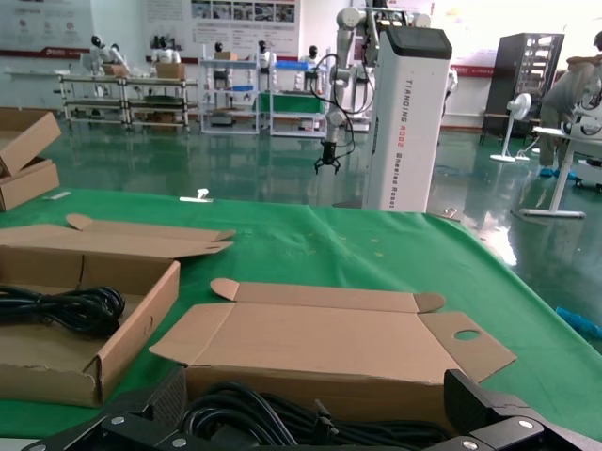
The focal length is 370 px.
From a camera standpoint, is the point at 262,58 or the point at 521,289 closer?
the point at 521,289

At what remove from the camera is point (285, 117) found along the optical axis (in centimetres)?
535.9

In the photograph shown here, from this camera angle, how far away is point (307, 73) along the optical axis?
519.0cm

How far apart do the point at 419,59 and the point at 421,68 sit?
0.035m

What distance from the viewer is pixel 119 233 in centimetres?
61.8

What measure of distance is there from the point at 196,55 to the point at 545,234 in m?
5.066

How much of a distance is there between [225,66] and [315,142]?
1657 mm

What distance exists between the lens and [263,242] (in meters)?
0.643

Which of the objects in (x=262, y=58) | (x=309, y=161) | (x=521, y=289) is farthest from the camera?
(x=262, y=58)

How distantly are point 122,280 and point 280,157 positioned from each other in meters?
3.905

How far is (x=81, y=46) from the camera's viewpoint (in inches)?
211.08

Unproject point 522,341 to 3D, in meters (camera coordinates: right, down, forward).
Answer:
(0.252, 0.132, 0.418)

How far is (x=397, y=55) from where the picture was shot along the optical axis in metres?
1.474

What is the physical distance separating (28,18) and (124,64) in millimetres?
1610

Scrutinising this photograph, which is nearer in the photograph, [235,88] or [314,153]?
[314,153]

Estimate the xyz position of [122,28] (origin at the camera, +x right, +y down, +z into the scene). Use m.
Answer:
(-2.624, -2.896, 5.313)

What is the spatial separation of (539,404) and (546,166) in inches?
167.48

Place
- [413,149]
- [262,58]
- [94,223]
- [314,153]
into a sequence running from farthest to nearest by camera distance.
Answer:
[262,58]
[314,153]
[413,149]
[94,223]

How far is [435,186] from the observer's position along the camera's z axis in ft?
11.387

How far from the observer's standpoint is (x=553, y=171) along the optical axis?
12.594 feet

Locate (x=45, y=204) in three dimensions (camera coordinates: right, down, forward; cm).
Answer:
(-51.1, -4.5, 72.5)

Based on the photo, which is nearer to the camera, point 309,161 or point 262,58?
point 309,161

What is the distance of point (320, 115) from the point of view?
16.986ft
